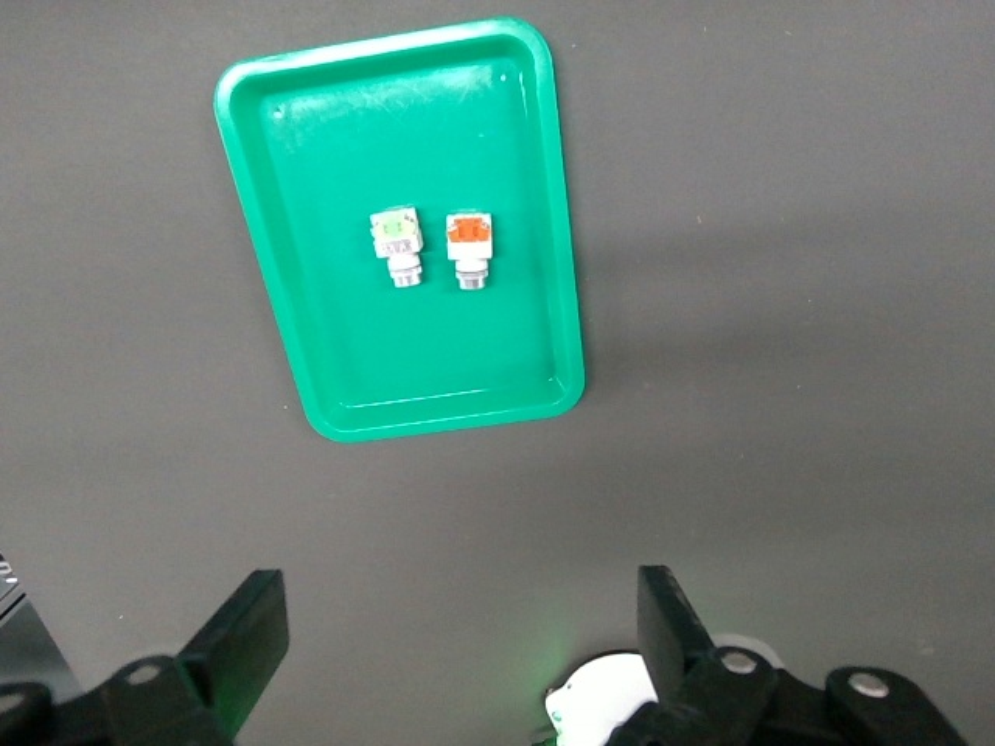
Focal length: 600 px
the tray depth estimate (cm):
49.5
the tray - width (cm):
26.4
